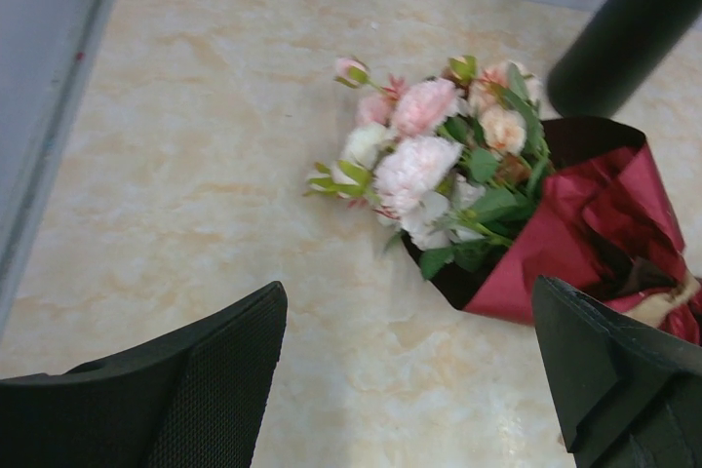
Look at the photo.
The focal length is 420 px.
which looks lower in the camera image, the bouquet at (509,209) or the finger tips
The finger tips.
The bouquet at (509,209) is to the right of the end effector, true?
Yes.
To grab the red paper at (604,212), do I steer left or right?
Right.
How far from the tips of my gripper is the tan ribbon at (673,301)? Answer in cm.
Roughly 30.7 centimeters.
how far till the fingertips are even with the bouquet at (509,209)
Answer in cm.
Roughly 16.6 centimeters.
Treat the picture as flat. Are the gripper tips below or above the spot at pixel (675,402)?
Above.
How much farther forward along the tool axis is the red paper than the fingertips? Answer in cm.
Roughly 17.1 centimeters.
